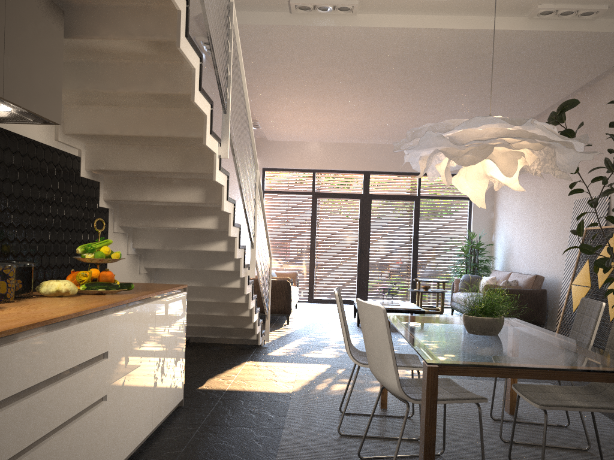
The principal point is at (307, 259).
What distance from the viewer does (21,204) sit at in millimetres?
2764

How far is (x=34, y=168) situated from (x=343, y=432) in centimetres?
241

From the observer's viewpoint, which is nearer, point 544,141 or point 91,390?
point 91,390

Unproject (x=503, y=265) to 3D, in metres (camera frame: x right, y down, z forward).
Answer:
(3.91, 0.13, 10.58)

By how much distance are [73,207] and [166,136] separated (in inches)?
30.4

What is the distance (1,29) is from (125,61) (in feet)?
2.87

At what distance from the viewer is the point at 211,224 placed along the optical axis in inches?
158

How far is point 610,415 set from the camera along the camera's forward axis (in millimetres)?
4012

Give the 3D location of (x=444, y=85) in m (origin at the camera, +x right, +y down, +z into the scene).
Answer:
(1.83, -2.31, 7.08)

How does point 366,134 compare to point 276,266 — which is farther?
point 276,266

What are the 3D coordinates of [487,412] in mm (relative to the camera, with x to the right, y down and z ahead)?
(1345, 1146, 3951)

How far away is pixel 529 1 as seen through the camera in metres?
4.92

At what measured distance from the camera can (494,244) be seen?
1119cm

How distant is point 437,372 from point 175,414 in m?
2.13

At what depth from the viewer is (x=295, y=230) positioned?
1166cm

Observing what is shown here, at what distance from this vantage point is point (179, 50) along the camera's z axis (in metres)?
2.53

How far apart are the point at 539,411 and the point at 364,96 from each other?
16.9 ft

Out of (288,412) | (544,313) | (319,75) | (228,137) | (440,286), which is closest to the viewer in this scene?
(228,137)

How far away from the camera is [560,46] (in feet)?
18.4

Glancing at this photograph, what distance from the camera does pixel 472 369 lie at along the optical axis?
2.30 m

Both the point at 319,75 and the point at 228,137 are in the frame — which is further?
the point at 319,75

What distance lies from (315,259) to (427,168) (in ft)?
28.0

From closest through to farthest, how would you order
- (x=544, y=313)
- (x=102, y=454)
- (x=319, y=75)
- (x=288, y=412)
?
(x=102, y=454), (x=288, y=412), (x=319, y=75), (x=544, y=313)
